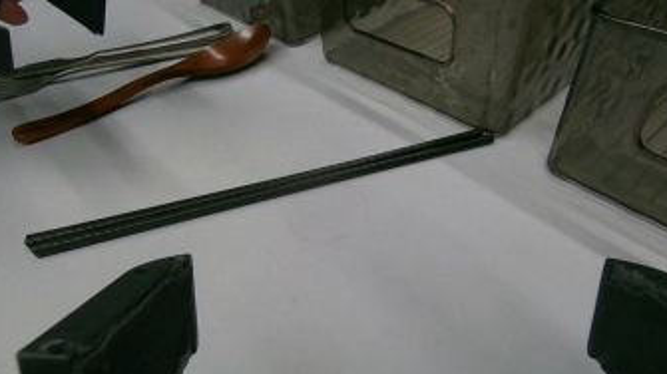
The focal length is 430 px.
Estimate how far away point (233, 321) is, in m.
0.178
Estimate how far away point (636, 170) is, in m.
0.187
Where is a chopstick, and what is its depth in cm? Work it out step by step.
Pixel: (76, 235)
Edge pixels: (29, 247), (492, 138)
Apparent size = √((492 - 29)² + (247 - 138)²) = 476 px
True size ≈ 24.4 cm
Depth = focal length × true size / apparent size = 430 × 24.4 / 476 = 22.0 cm
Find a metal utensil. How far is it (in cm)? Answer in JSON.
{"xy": [174, 46], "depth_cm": 34.2}
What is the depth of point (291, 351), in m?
0.167
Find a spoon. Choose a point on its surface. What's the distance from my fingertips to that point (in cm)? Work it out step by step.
Where the fingertips would meet: at (382, 263), depth ≈ 11.2 cm
Spoon: at (229, 54), depth ≈ 30.3 cm
Forward = object depth - fingertip depth = 30.3 - 11.2 = 19.1 cm
Right of the fingertips ≈ -9.2 cm
Down from the fingertips ≈ -13.6 cm
Total distance = √(forward² + right² + down²) = √(19.1² + (-9.2)² + (-13.6)²) = 25.2 cm
